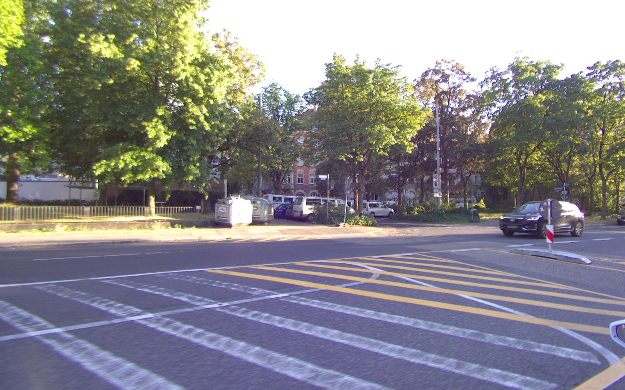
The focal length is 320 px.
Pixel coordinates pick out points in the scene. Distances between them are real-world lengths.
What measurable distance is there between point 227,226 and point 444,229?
12.2m

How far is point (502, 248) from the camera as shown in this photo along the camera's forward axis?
33.0ft

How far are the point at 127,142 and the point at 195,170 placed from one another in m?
3.54

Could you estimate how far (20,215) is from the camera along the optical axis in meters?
16.1

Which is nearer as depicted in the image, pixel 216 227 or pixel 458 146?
pixel 216 227

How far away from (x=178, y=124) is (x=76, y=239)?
8040 millimetres

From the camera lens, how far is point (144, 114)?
649 inches

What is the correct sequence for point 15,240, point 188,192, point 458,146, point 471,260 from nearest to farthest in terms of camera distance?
point 471,260 < point 15,240 < point 458,146 < point 188,192

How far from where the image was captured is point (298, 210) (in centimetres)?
2360

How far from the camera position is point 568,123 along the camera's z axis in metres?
25.9

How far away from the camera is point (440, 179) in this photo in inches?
1370

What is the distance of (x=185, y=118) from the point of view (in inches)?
687

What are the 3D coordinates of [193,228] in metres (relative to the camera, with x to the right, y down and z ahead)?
(-6.03, 1.51, 15.88)

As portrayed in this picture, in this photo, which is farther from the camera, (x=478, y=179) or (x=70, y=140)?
(x=478, y=179)

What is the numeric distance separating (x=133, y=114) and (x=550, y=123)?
97.7 ft

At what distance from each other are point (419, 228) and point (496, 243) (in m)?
7.66

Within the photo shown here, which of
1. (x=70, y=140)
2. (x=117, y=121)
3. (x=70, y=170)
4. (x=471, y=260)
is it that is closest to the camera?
(x=471, y=260)

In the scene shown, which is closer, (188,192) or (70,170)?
(70,170)

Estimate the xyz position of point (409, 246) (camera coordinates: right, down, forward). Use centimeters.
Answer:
(311, 155, 1051)

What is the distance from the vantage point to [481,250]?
9.67 m

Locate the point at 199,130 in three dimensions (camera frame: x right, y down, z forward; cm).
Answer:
(-660, -369, 1831)

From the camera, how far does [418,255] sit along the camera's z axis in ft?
27.9

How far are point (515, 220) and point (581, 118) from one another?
1722 cm
